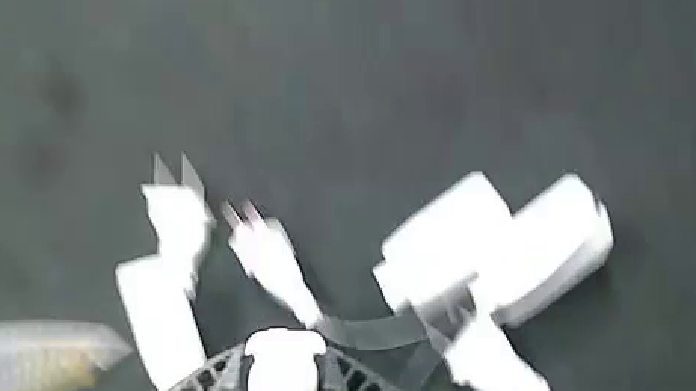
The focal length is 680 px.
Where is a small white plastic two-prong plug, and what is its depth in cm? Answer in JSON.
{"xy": [261, 245], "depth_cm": 30.3}
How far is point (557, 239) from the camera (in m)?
0.26
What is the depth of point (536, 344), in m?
0.28
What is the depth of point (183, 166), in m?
0.34
